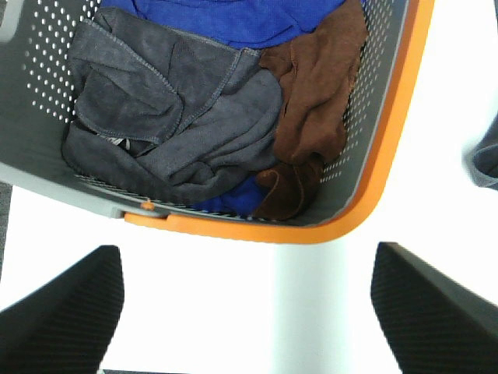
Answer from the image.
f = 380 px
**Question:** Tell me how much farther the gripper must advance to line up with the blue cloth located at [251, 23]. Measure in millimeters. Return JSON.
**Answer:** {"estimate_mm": 325}

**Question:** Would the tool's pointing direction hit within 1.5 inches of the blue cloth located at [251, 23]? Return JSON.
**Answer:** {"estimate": false}

